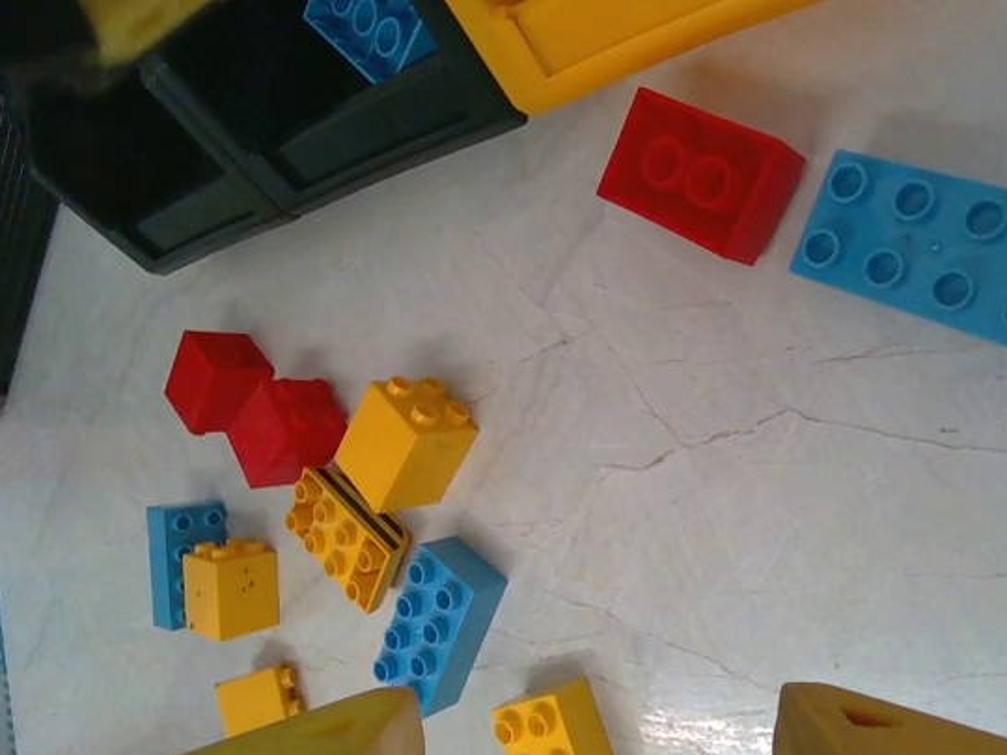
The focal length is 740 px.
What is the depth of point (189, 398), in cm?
34.6
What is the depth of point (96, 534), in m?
0.493
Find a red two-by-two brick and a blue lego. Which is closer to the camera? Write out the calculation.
Red two-by-two brick: at (288, 427), depth: about 30.3 cm
Blue lego: at (993, 261), depth: about 16.0 cm
Compare the depths: 16.0 < 30.3
Closer: blue lego
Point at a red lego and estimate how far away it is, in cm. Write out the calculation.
Pixel: (694, 172)
Endpoints: (618, 143), (783, 211)
Apparent span = sqrt((783 - 618)^2 + (211 - 143)^2) = 178 px
Actual span: about 5.1 cm
Depth = focal length * actual span / apparent span = 740 * 5.1 / 178 = 21.2 cm
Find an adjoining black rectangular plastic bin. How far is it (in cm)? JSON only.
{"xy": [247, 75], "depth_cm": 26.9}
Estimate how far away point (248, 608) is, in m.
0.356
